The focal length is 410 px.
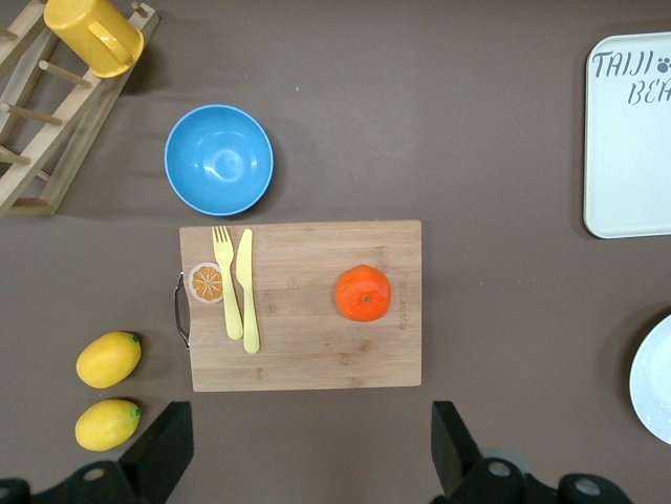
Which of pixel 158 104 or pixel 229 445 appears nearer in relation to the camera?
pixel 158 104

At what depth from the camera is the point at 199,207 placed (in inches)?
20.03

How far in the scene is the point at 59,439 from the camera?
60.4cm

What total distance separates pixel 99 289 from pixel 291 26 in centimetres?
44.7

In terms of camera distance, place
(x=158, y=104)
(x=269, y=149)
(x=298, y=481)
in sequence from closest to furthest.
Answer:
1. (x=269, y=149)
2. (x=158, y=104)
3. (x=298, y=481)

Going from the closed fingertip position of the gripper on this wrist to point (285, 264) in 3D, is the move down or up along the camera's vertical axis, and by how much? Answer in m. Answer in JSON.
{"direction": "up", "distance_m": 0.052}

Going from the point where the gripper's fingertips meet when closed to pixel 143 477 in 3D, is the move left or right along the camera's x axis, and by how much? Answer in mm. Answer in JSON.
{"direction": "left", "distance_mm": 45}

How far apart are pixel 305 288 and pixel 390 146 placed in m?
0.23

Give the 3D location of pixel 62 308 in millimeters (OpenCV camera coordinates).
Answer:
(-396, 74, 577)

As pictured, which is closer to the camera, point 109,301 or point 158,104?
point 158,104

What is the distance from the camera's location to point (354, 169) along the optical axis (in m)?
0.55

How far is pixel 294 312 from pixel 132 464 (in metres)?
0.45

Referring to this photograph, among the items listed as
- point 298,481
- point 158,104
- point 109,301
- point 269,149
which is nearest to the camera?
point 269,149

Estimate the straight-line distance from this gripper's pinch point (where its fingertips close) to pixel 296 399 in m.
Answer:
0.46

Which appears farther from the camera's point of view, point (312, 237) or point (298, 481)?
point (298, 481)

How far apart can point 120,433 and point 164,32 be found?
0.54 meters

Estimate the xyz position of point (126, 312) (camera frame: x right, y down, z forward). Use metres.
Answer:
(-0.304, 0.080, 0.578)

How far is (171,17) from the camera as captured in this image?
52.5 cm

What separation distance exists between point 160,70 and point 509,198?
1.640ft

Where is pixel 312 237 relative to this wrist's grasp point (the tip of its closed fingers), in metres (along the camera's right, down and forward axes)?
(-0.025, -0.088, 0.388)

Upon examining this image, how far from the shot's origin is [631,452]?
61.1 centimetres

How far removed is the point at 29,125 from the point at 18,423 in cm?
43.2

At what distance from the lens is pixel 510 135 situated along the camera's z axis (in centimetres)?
54.8

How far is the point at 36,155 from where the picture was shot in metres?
0.47

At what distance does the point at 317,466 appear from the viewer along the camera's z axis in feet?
2.01

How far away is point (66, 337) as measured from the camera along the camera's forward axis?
0.58 m

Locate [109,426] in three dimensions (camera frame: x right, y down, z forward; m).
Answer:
(-0.311, 0.230, 0.546)
